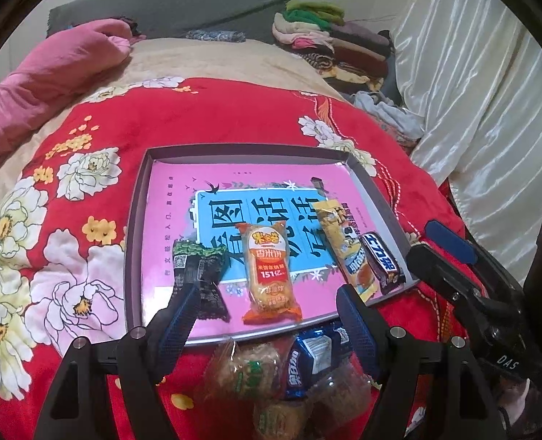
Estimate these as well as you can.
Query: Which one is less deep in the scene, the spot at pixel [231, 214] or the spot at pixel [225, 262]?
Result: The spot at pixel [225, 262]
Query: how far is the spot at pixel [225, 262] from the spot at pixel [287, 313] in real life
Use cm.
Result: 7.7 centimeters
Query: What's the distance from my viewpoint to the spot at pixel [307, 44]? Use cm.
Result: 120.5 centimeters
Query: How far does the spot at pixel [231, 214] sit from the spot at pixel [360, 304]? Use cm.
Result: 18.1 centimeters
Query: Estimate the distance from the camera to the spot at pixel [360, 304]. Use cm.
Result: 9.2 centimeters
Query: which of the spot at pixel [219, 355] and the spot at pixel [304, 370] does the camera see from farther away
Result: The spot at pixel [304, 370]
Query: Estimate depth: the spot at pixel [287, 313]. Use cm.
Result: 17.3 centimeters
